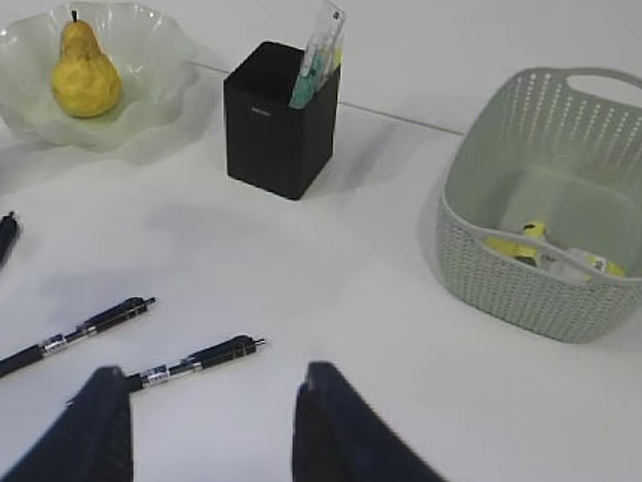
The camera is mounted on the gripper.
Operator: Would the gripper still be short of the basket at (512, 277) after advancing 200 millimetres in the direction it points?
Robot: Yes.
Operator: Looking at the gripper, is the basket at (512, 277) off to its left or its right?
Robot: Right.
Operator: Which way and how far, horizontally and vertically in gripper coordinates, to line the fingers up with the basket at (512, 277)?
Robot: 210 millimetres to the right, 160 millimetres down.
